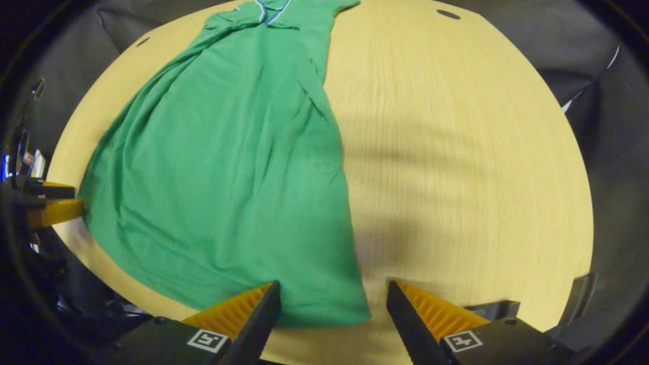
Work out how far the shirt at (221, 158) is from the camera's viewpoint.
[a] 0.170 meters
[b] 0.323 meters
[a]

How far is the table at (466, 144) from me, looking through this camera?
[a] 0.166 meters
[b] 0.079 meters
[a]

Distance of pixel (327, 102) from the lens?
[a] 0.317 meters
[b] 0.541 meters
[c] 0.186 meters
[c]

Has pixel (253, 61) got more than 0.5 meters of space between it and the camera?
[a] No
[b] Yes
[a]

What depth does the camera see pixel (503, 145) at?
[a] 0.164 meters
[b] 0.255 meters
[a]

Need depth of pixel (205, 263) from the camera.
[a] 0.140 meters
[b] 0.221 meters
[a]

